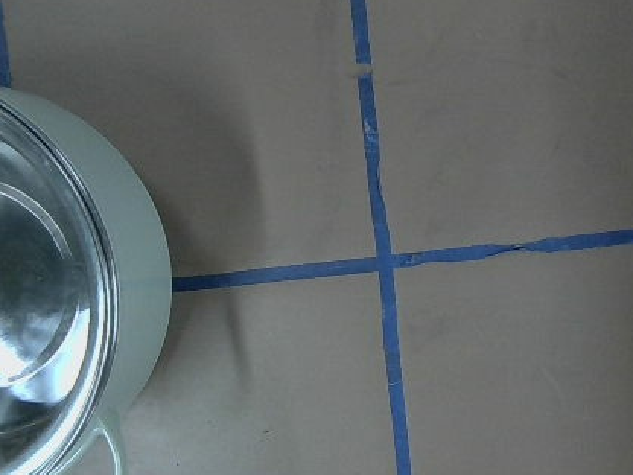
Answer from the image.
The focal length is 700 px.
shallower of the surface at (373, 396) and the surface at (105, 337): the surface at (105, 337)
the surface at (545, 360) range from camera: 47.8 cm
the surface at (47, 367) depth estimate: 43.3 cm
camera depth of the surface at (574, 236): 47.4 cm
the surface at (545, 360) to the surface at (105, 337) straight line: 29.2 cm
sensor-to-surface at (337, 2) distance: 47.2 cm
